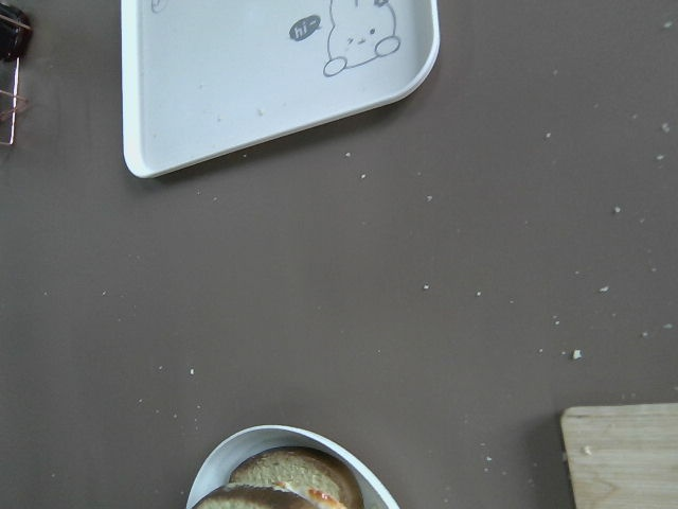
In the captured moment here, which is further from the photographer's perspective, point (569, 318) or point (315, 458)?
point (315, 458)

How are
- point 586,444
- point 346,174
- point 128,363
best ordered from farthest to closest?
1. point 128,363
2. point 346,174
3. point 586,444

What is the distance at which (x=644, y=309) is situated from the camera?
241 mm

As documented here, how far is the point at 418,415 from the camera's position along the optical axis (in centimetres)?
30.1

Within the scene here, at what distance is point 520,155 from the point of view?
277 mm

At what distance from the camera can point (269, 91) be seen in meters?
0.378

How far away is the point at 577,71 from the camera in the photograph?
0.264m

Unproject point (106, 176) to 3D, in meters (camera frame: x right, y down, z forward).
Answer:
(-0.235, -0.077, 0.493)

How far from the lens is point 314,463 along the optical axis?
0.315 meters

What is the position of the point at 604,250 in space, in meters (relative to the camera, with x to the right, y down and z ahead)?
(0.136, -0.001, 0.252)

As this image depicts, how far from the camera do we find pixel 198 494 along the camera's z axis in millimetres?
362

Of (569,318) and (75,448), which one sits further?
(75,448)

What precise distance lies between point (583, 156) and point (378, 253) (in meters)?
0.132

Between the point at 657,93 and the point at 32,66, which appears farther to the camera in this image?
the point at 32,66

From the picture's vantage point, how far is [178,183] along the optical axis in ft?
1.419

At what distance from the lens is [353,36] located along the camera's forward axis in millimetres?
340

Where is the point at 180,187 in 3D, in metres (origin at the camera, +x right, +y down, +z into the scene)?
(-0.141, -0.058, 0.431)

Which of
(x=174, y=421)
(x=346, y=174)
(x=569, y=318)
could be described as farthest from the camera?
(x=174, y=421)

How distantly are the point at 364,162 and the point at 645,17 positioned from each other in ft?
0.565

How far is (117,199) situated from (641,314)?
17.57 inches

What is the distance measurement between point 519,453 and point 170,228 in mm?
328

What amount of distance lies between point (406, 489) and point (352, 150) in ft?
0.729

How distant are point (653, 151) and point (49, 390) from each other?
585 millimetres
